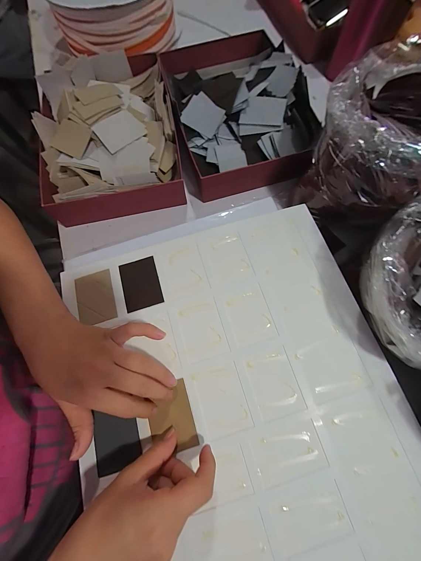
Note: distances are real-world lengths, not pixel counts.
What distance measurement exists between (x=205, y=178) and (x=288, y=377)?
286 mm

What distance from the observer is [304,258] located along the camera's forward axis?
322 mm

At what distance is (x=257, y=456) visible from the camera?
0.249 m

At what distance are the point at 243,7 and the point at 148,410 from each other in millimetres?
805

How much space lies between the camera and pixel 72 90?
40.8cm

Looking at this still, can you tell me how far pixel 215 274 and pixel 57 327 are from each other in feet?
0.603

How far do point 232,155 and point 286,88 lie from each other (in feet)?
0.470

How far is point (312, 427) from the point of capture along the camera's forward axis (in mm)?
255

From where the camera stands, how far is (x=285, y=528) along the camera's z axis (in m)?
0.231

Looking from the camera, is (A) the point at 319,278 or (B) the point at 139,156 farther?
(B) the point at 139,156

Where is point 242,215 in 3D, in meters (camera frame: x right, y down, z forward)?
(0.045, -0.091, 0.345)

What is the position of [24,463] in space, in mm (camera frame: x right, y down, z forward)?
(-167, 164, 219)

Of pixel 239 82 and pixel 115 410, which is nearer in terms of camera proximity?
pixel 115 410

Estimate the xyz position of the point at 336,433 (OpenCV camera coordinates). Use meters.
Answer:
(0.131, 0.160, 0.254)

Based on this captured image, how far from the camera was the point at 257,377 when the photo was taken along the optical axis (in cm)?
27.4

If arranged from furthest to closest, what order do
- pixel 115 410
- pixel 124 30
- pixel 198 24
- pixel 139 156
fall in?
1. pixel 198 24
2. pixel 124 30
3. pixel 139 156
4. pixel 115 410

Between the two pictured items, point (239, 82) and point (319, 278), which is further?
point (239, 82)

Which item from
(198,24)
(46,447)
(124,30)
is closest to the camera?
(46,447)

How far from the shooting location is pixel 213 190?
1.269 feet

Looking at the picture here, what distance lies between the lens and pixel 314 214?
1.172 ft

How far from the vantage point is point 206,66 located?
1.557 ft

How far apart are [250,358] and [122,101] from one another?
435mm

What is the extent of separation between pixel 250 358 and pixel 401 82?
392 millimetres
